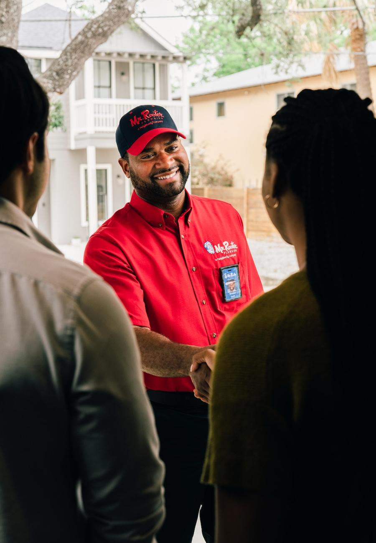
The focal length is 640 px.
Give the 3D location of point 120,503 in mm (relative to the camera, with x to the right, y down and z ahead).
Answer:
(-106, 362, 1004)

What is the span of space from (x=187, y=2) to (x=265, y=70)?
1169 cm

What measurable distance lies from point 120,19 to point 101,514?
7.19 metres

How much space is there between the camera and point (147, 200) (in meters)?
2.35

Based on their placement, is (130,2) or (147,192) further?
(130,2)

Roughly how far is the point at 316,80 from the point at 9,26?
14.9 metres

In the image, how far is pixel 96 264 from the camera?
2.18m

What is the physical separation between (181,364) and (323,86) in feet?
57.3

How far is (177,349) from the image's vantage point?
6.59 ft

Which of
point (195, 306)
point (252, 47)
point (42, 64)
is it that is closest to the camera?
point (195, 306)

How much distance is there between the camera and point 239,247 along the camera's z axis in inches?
94.0

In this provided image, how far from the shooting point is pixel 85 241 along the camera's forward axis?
55.3 feet

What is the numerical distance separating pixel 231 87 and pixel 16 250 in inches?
843

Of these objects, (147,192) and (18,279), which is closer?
(18,279)

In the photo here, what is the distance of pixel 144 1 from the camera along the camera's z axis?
10.5 metres

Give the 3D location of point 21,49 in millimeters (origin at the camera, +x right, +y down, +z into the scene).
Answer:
(-3855, -5160, 14930)

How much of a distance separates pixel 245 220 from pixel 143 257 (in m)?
14.8

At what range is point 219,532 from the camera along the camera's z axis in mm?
1009

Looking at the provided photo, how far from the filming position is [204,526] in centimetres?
220

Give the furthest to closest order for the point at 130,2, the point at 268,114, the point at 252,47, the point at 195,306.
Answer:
the point at 252,47
the point at 268,114
the point at 130,2
the point at 195,306

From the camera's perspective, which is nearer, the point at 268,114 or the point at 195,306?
the point at 195,306

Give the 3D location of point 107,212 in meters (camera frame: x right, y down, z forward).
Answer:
(-2.12, -1.54, 16.92)

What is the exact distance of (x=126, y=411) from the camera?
991 millimetres
